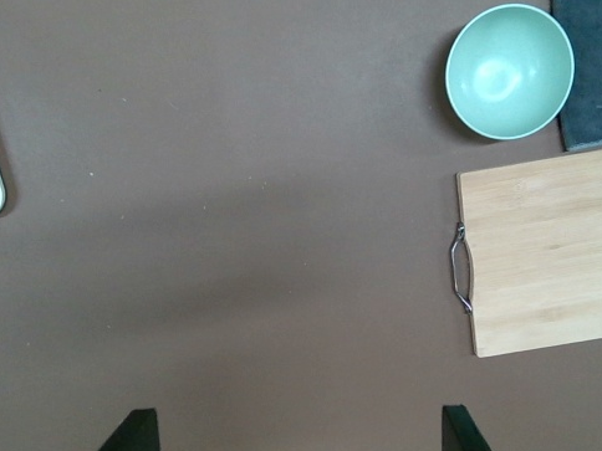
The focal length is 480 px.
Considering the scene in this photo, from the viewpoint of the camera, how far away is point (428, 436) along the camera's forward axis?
62.6cm

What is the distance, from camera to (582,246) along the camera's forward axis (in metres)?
0.556

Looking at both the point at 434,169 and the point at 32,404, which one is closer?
the point at 434,169

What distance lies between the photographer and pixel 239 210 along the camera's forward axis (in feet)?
1.895

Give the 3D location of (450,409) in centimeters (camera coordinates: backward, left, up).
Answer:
(-13.8, -4.5, -5.5)

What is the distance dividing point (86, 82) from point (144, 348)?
1.064 ft

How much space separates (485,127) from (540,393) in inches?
14.19

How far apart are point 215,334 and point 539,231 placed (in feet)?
1.363

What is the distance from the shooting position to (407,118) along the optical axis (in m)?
0.549

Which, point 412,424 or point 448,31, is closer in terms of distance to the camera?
point 448,31

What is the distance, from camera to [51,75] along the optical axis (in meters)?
0.557

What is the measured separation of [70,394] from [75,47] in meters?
0.426

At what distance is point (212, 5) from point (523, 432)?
657mm

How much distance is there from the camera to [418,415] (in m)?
0.620

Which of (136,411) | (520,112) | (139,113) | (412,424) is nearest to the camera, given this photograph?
(136,411)

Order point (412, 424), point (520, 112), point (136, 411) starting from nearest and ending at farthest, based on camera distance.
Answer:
point (136, 411) < point (520, 112) < point (412, 424)

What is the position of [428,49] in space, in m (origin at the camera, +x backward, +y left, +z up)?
(-0.533, -0.143, 0.197)

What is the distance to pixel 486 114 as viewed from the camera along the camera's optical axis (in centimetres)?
52.6

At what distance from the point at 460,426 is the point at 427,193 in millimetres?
460

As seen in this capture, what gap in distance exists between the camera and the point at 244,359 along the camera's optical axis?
61.5 cm

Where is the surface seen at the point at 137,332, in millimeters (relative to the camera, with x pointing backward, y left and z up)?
(-613, 204, -134)

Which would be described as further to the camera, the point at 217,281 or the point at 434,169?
the point at 217,281

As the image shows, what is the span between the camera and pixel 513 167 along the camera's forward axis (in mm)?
543
